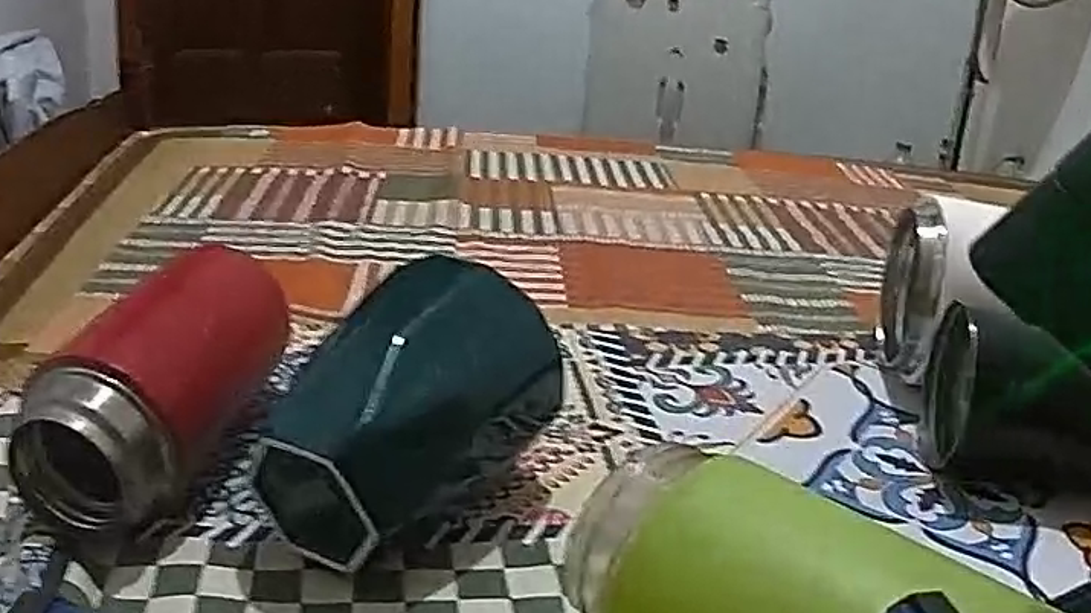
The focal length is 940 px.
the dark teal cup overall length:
99 mm
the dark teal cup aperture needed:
59 mm
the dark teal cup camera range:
252 mm
